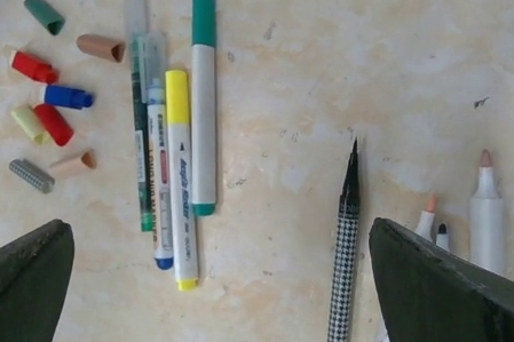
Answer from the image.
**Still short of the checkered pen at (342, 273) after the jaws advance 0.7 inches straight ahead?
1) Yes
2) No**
1) Yes

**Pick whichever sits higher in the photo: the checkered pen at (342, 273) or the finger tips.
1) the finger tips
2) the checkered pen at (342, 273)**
1) the finger tips

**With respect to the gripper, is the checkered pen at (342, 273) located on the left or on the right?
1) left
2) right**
2) right

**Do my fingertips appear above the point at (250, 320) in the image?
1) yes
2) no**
1) yes

